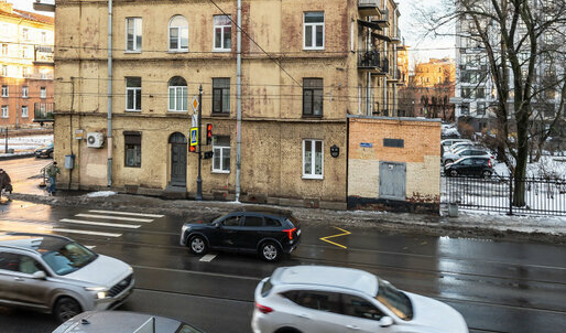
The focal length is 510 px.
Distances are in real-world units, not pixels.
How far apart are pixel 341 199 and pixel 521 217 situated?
7962 millimetres

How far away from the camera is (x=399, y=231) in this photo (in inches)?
815

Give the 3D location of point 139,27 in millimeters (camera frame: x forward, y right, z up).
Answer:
(27176, -7819, 7621)

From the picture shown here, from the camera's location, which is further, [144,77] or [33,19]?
[33,19]

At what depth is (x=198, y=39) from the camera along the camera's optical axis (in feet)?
86.0

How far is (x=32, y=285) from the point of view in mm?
10537

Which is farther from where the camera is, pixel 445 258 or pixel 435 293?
pixel 445 258

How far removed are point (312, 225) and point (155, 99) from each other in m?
11.4

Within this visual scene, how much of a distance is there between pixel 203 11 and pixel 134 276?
16829mm

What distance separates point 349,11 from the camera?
25260 millimetres

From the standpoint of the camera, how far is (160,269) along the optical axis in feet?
47.2

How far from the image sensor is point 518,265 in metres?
15.7

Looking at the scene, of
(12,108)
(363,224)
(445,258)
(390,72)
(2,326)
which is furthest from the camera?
(12,108)

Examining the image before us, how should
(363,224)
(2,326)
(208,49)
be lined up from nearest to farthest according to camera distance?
(2,326) → (363,224) → (208,49)

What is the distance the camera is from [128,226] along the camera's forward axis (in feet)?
66.7

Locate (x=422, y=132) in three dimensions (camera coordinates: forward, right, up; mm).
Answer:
(23554, 6467, 1609)

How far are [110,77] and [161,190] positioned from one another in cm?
672

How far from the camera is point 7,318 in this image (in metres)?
10.8

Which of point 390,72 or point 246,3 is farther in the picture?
point 390,72

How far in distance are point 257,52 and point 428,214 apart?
11.5 m

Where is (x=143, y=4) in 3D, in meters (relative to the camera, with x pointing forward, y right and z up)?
(26.81, -7.50, 8.72)

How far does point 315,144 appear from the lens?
25.3 m

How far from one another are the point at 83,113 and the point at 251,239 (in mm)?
16485
